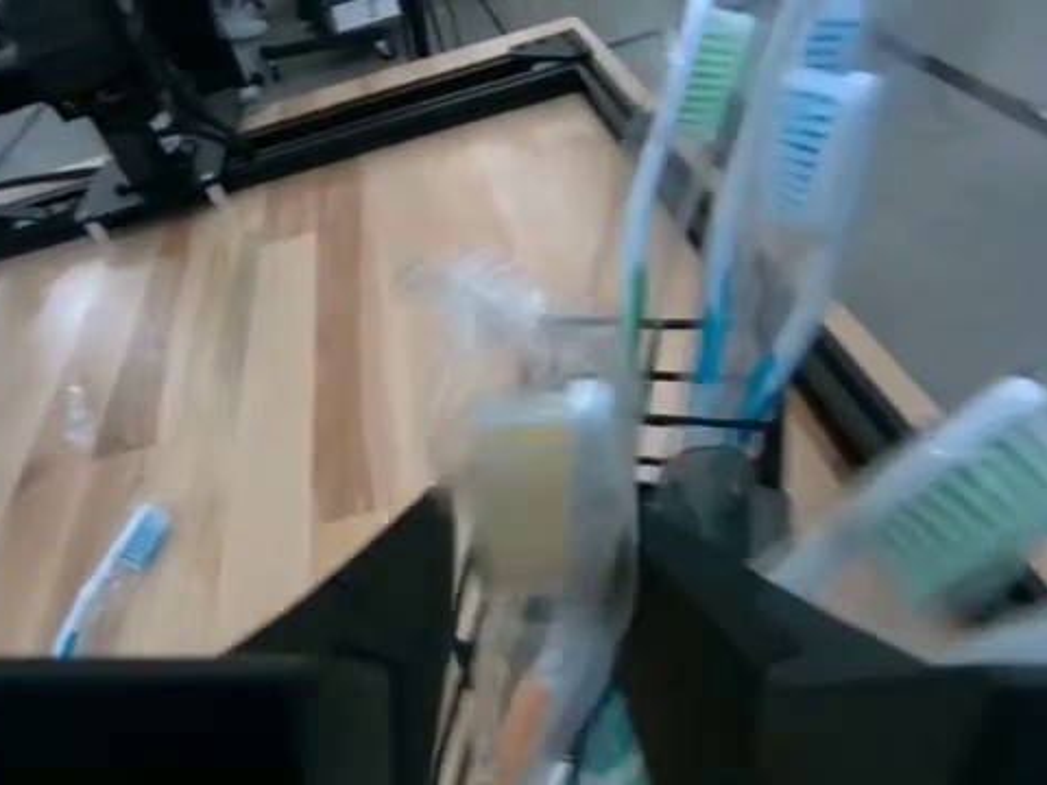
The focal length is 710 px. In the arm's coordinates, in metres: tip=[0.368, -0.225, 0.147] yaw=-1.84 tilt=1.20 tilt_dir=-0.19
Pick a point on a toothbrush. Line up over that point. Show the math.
Toothbrush: at (136, 548)
Where the gripper would land: below the image
Gap right in the image: about -0.196 m
Gap up in the image: about 0.127 m
Image right, in the arm's axes = (cos(yaw), sin(yaw)) = (cos(-1.84), sin(-1.84)) = (-0.266, -0.964)
Image up, in the arm's axes = (-sin(yaw), cos(yaw)) = (0.964, -0.266)
Move = gap right * image right + gap up * image up = -0.196 * (-0.266, -0.964) + 0.127 * (0.964, -0.266) = (0.175, 0.155) m
Goal = tip + move = (0.368, -0.225) + (0.175, 0.155) = (0.543, -0.070) m
Length of the move = sqrt(0.175^2 + 0.155^2) = 0.234 m
Lined up before moving (within 0.02 m)? 0.234 >= 0.02, so no
